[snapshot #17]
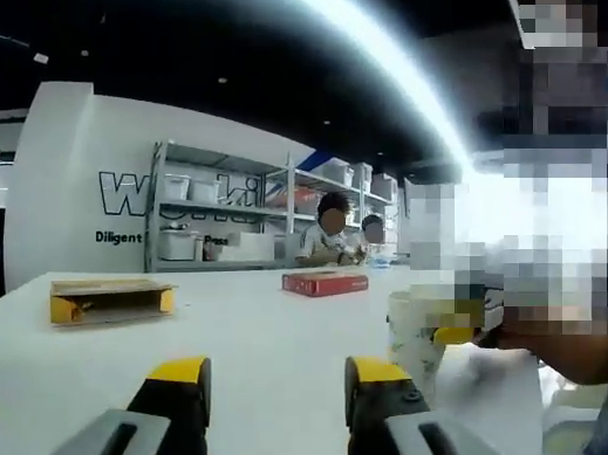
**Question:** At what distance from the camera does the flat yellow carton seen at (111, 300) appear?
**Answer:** Somewhere near 354 mm.

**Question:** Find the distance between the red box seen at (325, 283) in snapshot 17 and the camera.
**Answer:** 668 mm from the camera.

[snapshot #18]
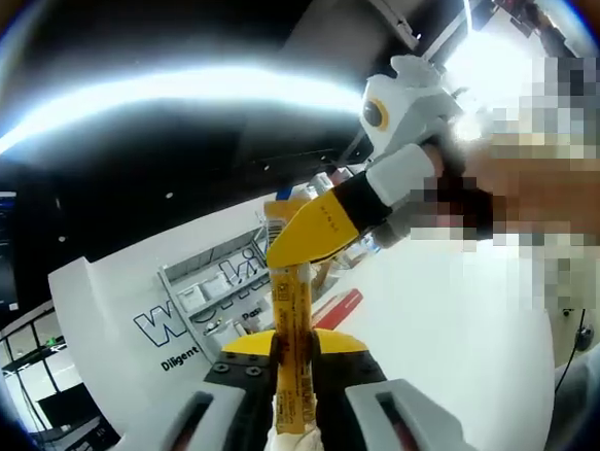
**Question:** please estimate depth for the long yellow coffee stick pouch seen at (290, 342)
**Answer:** It's 100 mm away.

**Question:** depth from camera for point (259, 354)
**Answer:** 82 mm, roughly.

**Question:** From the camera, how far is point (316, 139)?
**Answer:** Roughly 3593 mm from the viewpoint.

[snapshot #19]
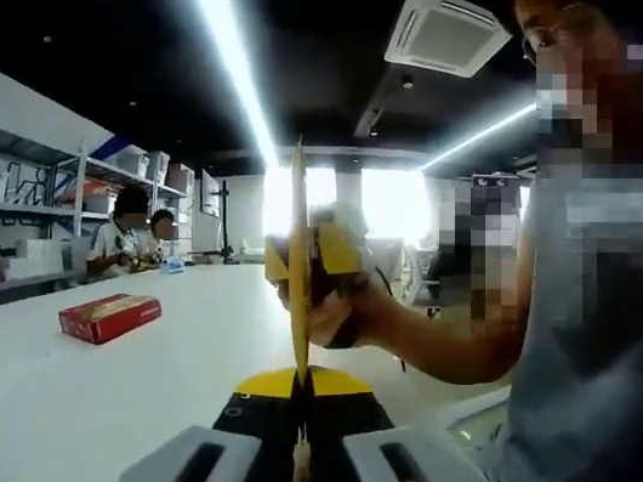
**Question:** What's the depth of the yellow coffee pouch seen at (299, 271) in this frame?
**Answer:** The depth is 118 mm.

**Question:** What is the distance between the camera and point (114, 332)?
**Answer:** Approximately 361 mm.

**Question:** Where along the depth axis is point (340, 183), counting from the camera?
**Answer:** Somewhere near 5181 mm.

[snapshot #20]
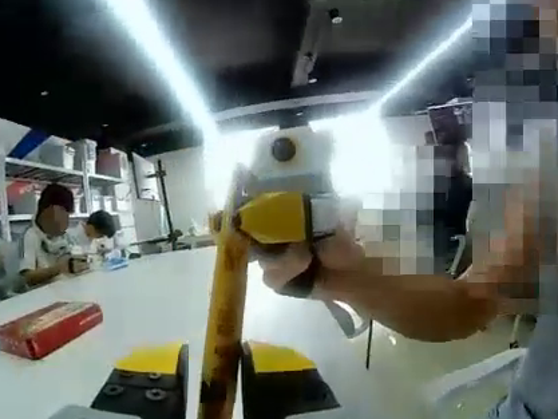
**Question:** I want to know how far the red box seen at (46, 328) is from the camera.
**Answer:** About 358 mm from the camera.

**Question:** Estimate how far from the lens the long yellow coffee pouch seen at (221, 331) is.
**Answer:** Its depth is about 105 mm.

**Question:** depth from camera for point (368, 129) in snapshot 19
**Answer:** I'd estimate 3798 mm.

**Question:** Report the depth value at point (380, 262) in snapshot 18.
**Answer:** About 999 mm from the camera.

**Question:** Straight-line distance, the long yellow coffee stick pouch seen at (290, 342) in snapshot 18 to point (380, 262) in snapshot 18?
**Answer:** Approximately 991 mm.

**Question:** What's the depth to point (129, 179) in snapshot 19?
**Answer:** The depth is 2510 mm.

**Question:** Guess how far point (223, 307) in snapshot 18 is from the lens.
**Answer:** It's 2544 mm away.

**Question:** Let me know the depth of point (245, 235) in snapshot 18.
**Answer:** 2820 mm from the camera.

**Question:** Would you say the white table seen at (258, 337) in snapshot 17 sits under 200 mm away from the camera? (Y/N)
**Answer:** N.

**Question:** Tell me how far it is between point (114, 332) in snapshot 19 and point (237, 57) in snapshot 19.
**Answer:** That's roughly 2265 mm.

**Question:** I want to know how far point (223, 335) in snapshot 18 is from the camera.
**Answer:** I'd say 1862 mm.

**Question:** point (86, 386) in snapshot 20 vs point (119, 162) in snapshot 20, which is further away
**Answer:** Probably point (119, 162) in snapshot 20.

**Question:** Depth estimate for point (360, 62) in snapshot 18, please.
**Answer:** Maybe 2401 mm.

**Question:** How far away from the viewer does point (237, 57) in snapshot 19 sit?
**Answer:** The depth is 1717 mm.

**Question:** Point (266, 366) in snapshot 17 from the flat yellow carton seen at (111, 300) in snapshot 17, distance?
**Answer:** That's roughly 349 mm.

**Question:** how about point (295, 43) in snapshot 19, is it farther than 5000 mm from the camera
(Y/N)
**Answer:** N.

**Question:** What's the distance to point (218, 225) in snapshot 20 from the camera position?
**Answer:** Approximately 127 mm.

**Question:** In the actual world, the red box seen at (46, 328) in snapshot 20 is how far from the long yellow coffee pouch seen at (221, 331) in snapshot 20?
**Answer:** Straight line: 509 mm.

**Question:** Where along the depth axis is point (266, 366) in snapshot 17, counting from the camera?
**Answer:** The depth is 242 mm.

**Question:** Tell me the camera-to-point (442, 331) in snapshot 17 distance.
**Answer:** Roughly 165 mm.

